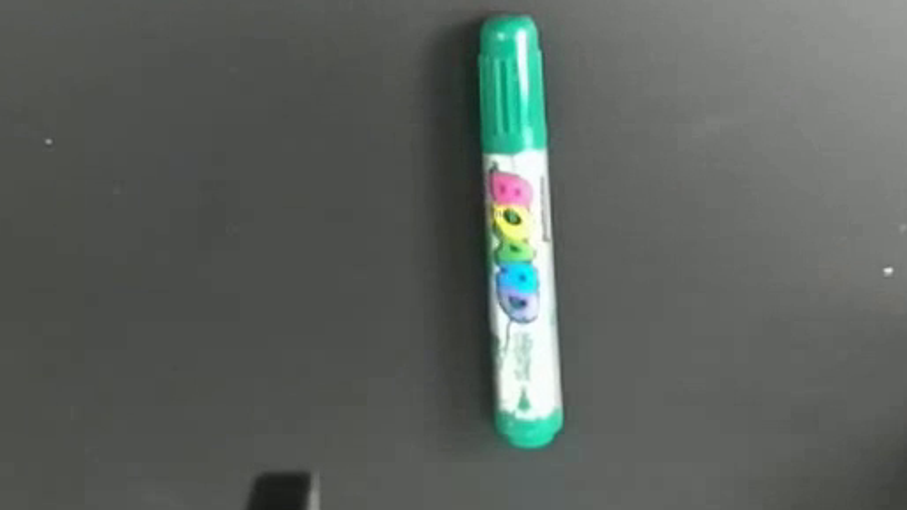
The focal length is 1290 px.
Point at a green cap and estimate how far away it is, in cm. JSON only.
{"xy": [514, 110], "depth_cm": 33.3}
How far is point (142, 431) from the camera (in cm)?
38.2
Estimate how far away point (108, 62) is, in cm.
33.8
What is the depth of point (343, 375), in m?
0.378
